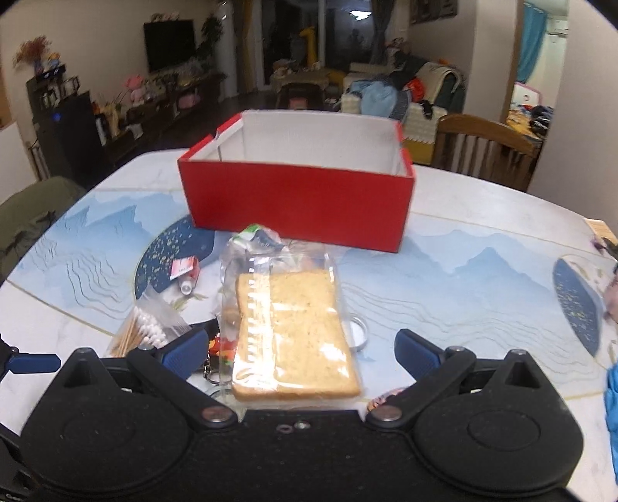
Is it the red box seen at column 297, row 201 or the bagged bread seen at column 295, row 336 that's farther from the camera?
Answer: red box
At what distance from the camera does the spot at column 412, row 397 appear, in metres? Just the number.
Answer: 0.062
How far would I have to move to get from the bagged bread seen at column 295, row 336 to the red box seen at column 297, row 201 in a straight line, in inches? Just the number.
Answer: 7.0
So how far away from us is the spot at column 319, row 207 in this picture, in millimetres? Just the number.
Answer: 322
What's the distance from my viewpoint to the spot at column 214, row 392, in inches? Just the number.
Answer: 8.4
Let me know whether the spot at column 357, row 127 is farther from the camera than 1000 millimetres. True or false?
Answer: false
